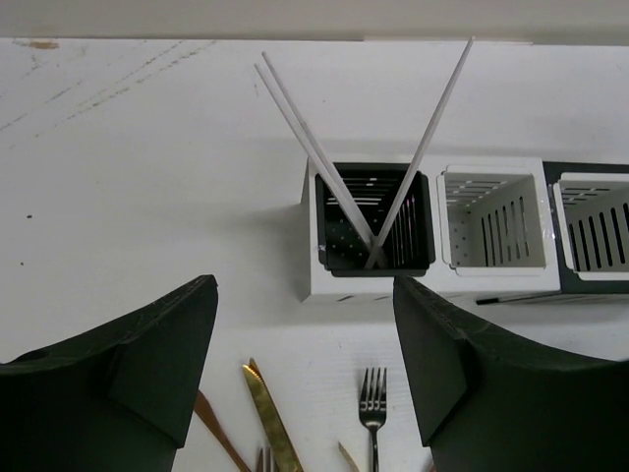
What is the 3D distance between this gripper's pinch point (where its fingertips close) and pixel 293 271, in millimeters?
249

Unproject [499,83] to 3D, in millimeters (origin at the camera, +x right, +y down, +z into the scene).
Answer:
(226, -197, 473)

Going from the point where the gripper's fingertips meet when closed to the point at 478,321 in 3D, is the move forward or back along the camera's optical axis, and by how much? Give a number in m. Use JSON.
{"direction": "back", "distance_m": 0.054}

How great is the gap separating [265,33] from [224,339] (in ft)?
1.160

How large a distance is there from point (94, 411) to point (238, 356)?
31.7cm

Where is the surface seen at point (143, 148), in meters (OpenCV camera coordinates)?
(-0.187, -0.100, 0.413)

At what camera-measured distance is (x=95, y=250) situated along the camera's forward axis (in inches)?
15.11

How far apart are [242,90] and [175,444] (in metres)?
0.406

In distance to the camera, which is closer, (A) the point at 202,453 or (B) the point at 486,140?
(A) the point at 202,453

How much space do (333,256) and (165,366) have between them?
283 mm

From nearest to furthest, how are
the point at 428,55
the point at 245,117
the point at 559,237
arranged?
the point at 559,237, the point at 245,117, the point at 428,55

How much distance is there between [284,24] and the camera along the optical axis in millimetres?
442

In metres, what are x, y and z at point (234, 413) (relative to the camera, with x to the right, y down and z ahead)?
(-0.078, 0.162, 0.361)

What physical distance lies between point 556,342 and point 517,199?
0.189 meters

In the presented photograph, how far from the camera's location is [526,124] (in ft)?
1.522

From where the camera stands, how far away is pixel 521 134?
46.0 centimetres

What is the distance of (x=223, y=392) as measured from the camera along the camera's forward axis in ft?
1.196

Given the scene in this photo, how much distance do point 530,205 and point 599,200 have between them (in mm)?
100

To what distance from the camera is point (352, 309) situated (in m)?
0.394

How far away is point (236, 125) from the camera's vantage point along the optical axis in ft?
1.406

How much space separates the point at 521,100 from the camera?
471mm

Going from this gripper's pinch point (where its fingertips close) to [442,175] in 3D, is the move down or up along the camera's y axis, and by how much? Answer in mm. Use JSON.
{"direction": "up", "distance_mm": 66}

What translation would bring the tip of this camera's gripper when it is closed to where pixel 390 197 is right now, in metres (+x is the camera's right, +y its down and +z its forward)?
(0.072, -0.056, 0.197)

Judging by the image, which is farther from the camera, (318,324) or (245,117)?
(245,117)

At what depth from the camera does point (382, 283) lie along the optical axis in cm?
27.1

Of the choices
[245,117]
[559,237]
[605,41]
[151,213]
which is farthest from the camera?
[605,41]

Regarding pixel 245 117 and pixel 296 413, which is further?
pixel 245 117
